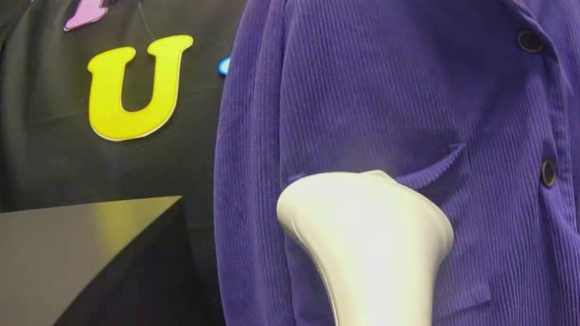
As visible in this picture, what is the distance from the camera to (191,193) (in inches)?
29.60

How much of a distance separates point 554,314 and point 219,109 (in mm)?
764

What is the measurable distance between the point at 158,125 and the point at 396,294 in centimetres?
76.7

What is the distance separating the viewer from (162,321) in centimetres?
20.6

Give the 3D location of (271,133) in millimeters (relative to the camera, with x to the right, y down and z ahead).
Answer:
(-13, -23, 217)

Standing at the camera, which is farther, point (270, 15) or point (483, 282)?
point (270, 15)

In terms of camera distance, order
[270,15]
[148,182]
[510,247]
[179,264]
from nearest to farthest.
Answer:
[510,247] < [270,15] < [179,264] < [148,182]

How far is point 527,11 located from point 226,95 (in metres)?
0.24

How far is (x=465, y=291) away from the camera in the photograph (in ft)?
0.61

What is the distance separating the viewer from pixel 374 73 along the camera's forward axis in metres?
0.20

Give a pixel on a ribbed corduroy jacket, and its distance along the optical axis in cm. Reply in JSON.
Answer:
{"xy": [394, 101], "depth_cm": 19.8}

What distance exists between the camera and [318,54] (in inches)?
8.01

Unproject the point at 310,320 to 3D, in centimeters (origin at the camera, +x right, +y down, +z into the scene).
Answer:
(0.9, 11.9, 19.2)

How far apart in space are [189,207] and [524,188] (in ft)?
2.32

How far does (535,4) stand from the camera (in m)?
0.19

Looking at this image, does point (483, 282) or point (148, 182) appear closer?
point (483, 282)

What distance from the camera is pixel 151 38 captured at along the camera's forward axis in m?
0.77

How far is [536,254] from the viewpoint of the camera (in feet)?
0.56
